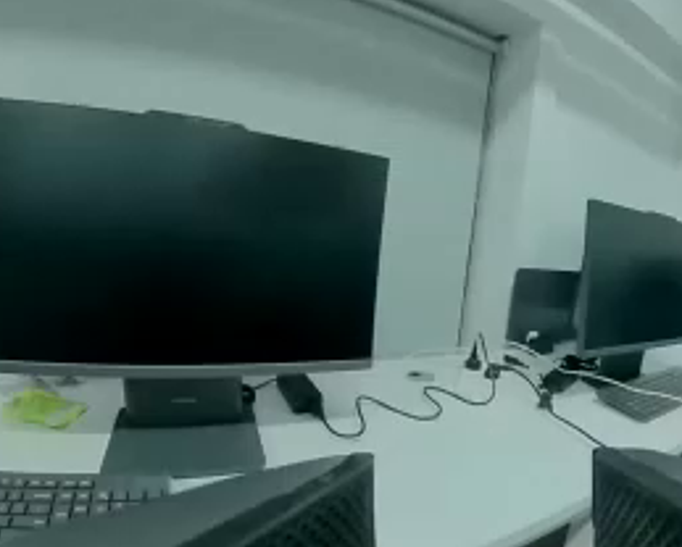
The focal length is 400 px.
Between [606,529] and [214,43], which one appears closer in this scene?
[606,529]

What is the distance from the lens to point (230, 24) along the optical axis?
100.3 cm

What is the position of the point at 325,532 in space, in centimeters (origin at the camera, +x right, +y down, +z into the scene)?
(-0.6, 5.4, 7.8)

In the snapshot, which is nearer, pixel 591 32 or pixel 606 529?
pixel 606 529

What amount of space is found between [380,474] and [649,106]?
1726mm

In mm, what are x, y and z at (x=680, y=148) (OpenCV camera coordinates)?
(1537, -617, 1341)

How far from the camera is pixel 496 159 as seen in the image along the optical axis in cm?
120.4

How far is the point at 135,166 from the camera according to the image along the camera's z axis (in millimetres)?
497

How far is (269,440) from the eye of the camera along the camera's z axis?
599 millimetres

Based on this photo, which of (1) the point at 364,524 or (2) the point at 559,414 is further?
(2) the point at 559,414

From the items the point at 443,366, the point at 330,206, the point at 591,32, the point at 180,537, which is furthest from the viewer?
the point at 591,32

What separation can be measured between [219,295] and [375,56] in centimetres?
92.1

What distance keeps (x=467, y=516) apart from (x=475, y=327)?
89.2 cm

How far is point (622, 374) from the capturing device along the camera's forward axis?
801 millimetres

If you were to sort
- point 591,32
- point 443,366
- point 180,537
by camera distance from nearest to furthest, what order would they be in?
1. point 180,537
2. point 443,366
3. point 591,32

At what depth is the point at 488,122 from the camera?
49.20 inches

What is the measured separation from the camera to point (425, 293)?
1271 millimetres

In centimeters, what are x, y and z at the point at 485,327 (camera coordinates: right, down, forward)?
(45.2, 17.8, 120.4)

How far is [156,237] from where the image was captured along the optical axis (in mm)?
513

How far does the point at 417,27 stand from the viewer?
3.744 ft

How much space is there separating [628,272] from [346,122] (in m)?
0.858

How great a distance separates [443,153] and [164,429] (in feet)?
3.467

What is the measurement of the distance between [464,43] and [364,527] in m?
1.437
